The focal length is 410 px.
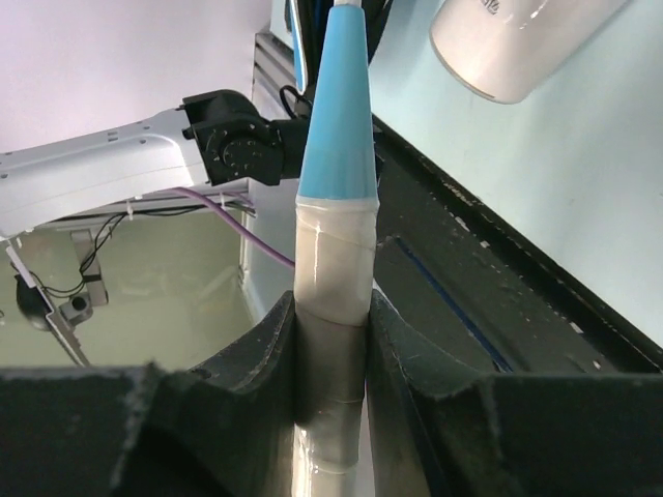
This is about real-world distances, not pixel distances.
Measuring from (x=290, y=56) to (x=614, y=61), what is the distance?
426 mm

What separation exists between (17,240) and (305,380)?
725 mm

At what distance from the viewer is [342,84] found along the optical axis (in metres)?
0.10

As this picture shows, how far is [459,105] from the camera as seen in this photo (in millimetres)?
279

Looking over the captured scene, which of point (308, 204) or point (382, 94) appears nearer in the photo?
point (308, 204)

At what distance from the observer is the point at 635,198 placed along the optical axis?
18.8 centimetres

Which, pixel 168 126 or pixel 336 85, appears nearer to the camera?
pixel 336 85

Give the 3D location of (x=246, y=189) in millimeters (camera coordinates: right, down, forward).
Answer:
(-174, -118, 783)

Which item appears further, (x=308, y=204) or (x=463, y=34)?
(x=463, y=34)

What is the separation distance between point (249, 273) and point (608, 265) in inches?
30.09

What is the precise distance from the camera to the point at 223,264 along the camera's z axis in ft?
2.92

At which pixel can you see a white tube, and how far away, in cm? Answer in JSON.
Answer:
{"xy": [335, 259], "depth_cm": 10.9}

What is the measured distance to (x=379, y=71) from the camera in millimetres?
358

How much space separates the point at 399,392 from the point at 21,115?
0.72m

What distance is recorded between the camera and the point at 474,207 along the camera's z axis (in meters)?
0.28

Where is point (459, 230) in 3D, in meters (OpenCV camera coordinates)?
(0.089, -0.015, 0.293)

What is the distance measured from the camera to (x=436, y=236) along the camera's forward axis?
0.32m

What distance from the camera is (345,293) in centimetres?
11.1
